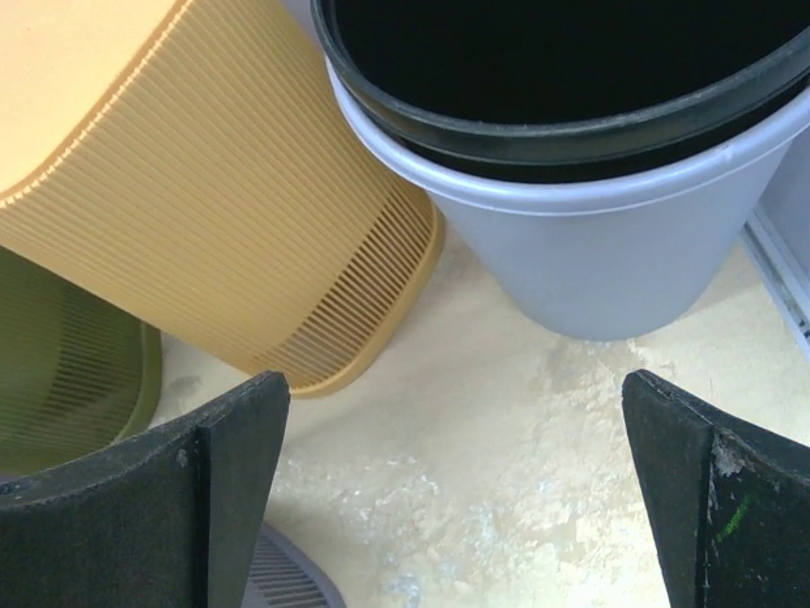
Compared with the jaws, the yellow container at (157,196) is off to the left.
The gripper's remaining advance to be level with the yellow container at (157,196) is 14.9 cm.
